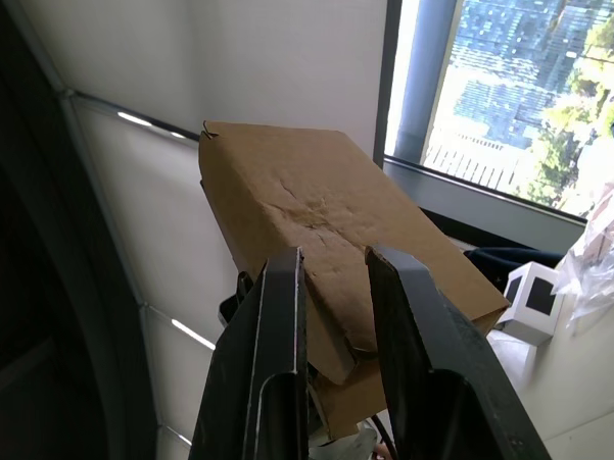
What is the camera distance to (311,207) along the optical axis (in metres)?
0.13

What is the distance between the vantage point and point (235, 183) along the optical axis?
0.14m

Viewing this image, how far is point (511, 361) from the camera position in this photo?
0.71 metres

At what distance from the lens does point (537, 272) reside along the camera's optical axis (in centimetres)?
62.3

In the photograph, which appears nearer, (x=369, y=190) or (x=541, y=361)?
(x=369, y=190)

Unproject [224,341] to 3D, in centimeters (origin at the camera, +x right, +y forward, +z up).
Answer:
(-1.4, 6.9, -1.9)

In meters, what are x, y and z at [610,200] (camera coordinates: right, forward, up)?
(0.408, 0.524, 0.040)

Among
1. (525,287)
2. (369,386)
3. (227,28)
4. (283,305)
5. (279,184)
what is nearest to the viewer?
(283,305)

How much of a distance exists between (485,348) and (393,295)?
1.9cm

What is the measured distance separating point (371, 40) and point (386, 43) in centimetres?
3.0

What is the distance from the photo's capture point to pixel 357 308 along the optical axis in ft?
0.34

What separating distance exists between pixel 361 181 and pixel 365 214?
23 mm

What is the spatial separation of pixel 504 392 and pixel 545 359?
2.228ft

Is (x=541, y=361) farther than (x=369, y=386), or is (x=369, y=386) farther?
(x=541, y=361)

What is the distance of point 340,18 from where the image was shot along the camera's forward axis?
2.415 feet

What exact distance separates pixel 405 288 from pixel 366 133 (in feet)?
2.62

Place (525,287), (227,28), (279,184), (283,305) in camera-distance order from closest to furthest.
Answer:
(283,305) < (279,184) < (525,287) < (227,28)

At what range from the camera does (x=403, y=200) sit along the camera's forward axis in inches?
6.09

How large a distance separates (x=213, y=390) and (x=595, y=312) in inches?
23.26

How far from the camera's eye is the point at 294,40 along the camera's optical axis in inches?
31.70

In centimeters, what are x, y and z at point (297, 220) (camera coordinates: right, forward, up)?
(-0.3, 12.6, 0.3)

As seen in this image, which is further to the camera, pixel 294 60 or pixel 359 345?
pixel 294 60

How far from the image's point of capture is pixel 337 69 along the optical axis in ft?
2.61
